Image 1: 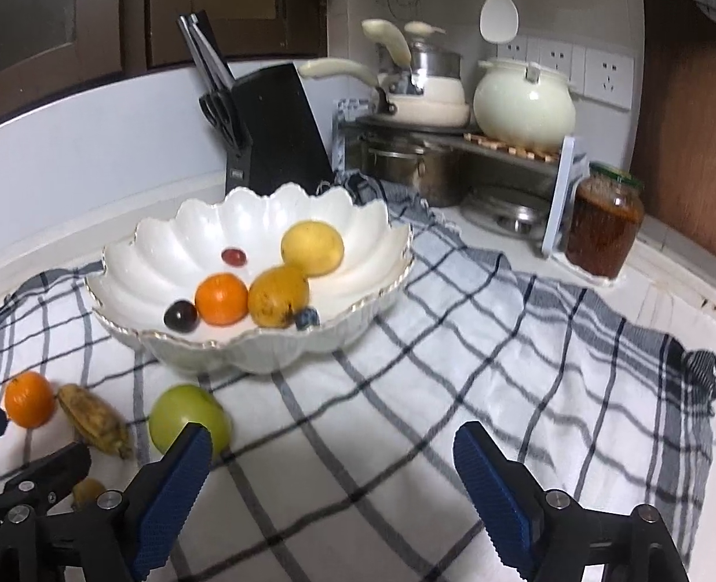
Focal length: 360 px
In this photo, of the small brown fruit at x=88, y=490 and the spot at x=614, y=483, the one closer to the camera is the small brown fruit at x=88, y=490.
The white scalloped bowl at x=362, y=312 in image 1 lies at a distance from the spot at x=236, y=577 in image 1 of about 6.6 inches.
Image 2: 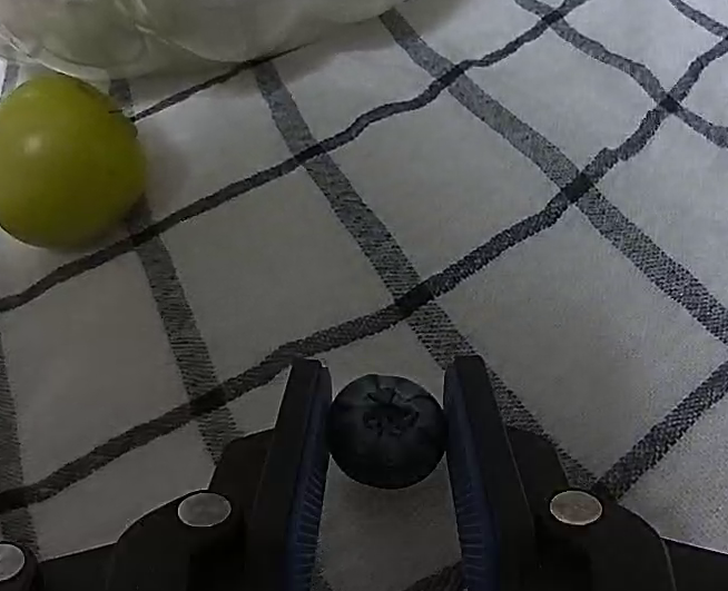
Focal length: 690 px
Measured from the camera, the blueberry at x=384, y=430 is 4.3 inches away.
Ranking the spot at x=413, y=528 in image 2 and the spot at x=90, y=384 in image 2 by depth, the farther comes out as the spot at x=90, y=384 in image 2.
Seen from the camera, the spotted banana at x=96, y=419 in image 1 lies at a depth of 6.8 inches.
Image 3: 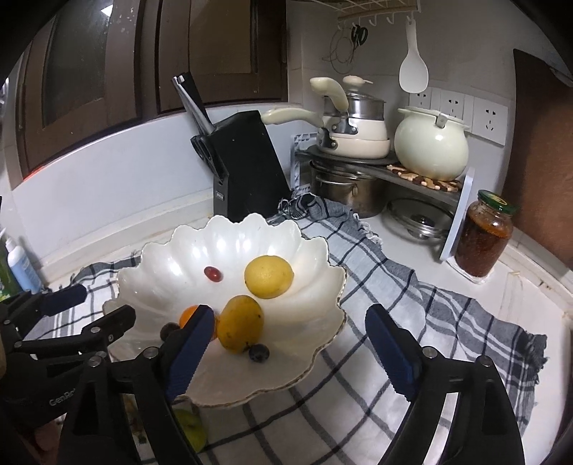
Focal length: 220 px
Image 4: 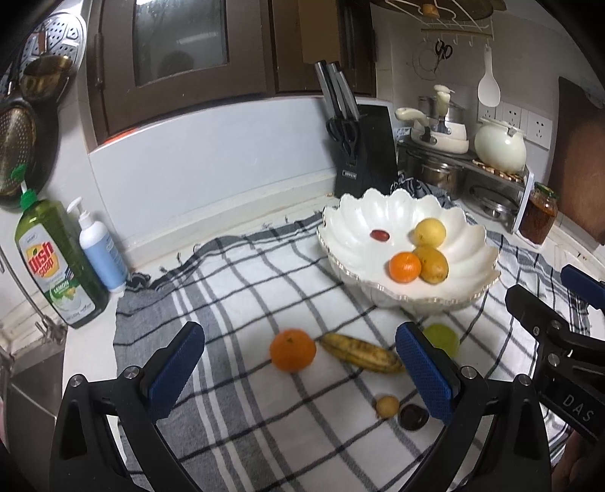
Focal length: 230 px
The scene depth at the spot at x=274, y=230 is 17.5 inches.
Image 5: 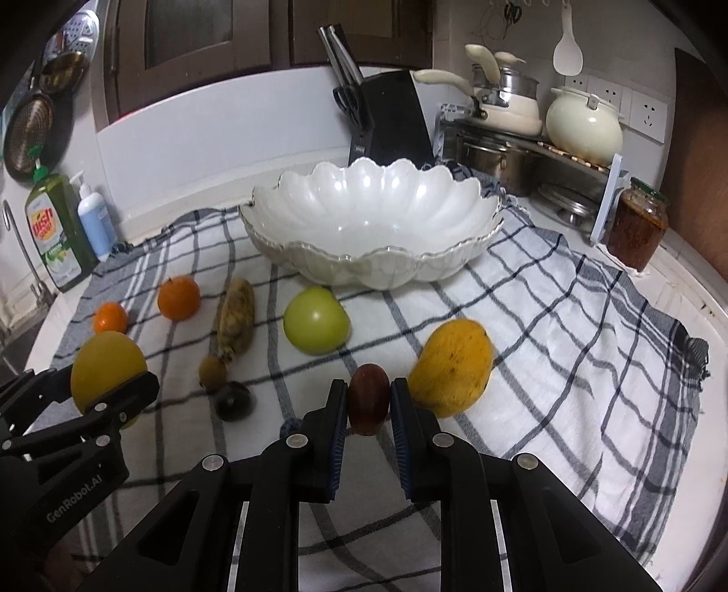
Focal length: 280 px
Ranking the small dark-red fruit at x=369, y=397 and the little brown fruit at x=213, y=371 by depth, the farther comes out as the little brown fruit.
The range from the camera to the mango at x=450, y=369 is 6.4 inches.
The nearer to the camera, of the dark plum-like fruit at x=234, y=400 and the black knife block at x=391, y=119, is the dark plum-like fruit.
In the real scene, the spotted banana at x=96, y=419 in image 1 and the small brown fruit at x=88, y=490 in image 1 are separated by 1.9 inches, point to point.
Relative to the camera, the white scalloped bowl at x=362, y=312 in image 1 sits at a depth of 8.5 inches.
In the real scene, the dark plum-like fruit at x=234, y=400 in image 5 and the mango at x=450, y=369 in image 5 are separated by 5.4 inches, point to point.
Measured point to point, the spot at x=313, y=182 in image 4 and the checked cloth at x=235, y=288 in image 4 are 13.2 inches apart.
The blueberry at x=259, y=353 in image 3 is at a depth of 7.9 inches.
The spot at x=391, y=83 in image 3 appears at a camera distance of 16.3 inches.
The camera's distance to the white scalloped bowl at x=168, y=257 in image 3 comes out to 11.9 inches.
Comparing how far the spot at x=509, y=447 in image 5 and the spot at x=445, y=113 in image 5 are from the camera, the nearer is the spot at x=509, y=447 in image 5.
